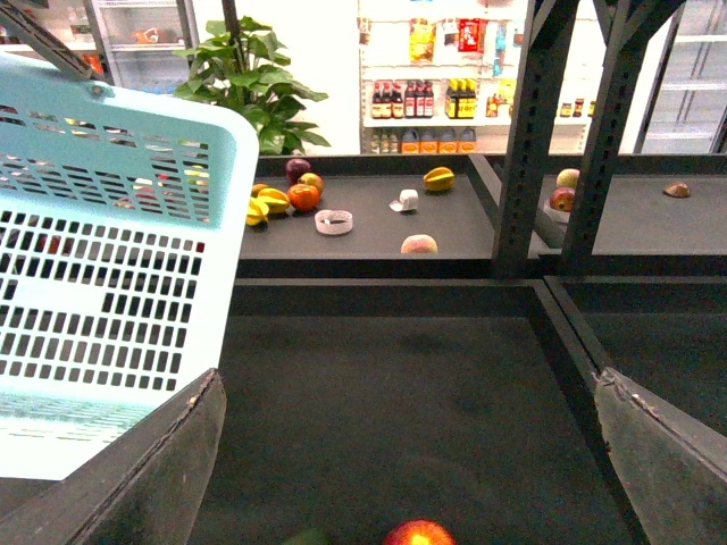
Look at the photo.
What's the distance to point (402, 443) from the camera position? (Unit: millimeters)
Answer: Approx. 640 mm.
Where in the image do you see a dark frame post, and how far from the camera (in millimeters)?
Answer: (533, 136), 739 mm
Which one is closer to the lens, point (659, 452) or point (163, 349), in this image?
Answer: Point (659, 452).
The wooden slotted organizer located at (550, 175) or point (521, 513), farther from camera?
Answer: Not in frame.
